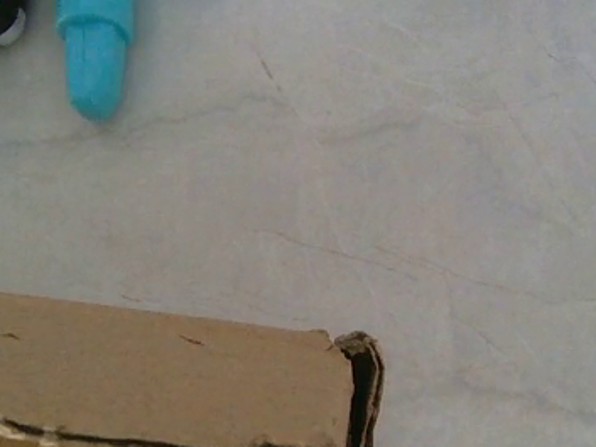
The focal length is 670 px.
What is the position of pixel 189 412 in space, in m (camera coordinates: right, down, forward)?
(-0.012, 0.020, 0.069)

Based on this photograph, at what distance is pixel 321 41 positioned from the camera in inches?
11.81

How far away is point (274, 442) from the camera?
66mm

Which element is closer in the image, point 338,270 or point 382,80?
point 338,270

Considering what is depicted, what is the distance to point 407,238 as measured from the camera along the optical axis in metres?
0.268

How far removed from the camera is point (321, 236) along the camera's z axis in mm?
271

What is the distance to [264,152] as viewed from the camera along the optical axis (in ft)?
0.937

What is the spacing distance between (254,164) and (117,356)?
207mm

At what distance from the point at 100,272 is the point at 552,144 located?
19.4cm

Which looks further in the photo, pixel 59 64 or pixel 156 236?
pixel 59 64

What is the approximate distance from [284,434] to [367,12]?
264 mm

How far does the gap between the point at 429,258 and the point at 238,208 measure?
0.081m

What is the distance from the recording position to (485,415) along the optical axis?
243 millimetres

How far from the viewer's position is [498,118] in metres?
0.281

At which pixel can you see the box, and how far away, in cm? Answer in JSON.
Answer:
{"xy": [49, 385], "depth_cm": 7.6}

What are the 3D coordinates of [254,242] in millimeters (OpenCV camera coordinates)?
(-18, 8, 273)

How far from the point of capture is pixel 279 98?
29.3 centimetres

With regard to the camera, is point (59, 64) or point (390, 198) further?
point (59, 64)
